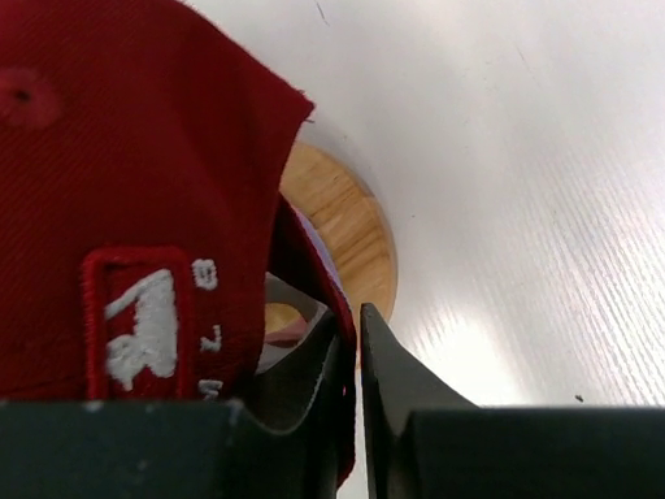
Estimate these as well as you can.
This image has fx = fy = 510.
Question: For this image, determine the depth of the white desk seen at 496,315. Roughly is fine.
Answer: 27 cm

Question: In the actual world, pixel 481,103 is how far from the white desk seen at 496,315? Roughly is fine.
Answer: 11 cm

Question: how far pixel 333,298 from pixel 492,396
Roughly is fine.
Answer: 17 cm

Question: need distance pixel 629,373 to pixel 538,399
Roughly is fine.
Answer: 5 cm

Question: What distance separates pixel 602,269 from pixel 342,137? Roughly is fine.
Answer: 15 cm

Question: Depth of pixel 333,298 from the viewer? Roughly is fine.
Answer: 13 cm

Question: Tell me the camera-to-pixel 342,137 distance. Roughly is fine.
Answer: 29 cm

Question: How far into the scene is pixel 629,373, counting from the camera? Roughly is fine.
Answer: 25 cm

